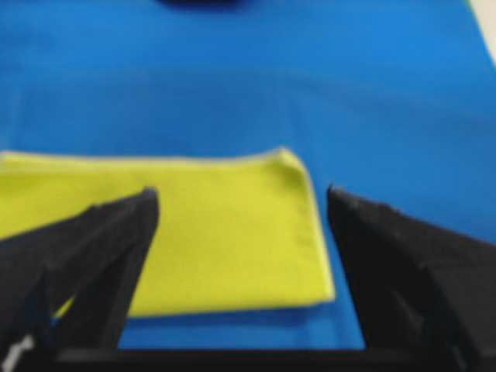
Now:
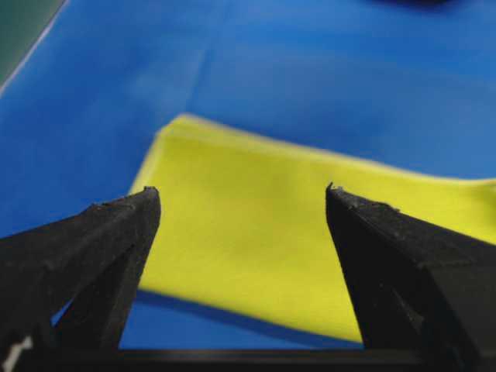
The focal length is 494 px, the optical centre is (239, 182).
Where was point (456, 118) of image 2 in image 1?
[252, 108]
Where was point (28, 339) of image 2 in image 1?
on the gripper
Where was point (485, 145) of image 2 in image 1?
[278, 125]
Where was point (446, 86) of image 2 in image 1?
[243, 81]
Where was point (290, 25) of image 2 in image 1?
[101, 51]
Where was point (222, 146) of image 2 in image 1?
[47, 174]
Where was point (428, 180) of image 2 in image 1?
[232, 166]
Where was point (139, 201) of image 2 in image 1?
on the gripper
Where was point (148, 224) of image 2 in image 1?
on the gripper
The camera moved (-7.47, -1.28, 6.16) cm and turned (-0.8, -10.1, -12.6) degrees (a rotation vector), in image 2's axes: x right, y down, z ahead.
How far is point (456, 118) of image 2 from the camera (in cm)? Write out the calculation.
In image 1: (252, 108)
Lens distortion: small
Without the rotation = (252, 108) rotated by (0.8, 10.1, 12.6) degrees = (357, 114)
Shift in x = 357 − 456 = -99 px
Pixels from centre = 357 − 239 = 118 px
Depth = (focal length × move right − pixels from centre × move ahead) / shift = (494 × (-7.47) − 118 × 6.16) / (-99) = (-3690.18 − 726.88) / (-99) = -4417.06 / (-99) = 44.6 cm
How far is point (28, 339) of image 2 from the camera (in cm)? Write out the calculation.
In image 1: it moves with the camera, so can't triangulate
Depth by eye ≈ 8.8 cm
